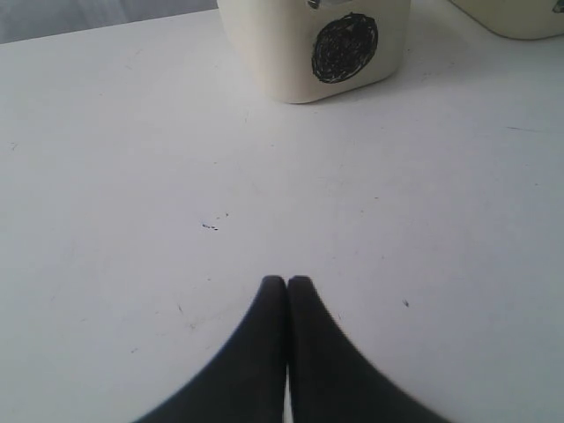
From the camera, the surface at (375, 15) is more distant than the surface at (300, 327) by 284 mm.
As for the surface at (109, 337) and the surface at (269, 244), the farther away is the surface at (269, 244).
Looking at the surface at (540, 166) and the surface at (45, 102), the camera sits closer to the surface at (540, 166).
In this image, the depth of the surface at (386, 152) is roughly 357 mm.
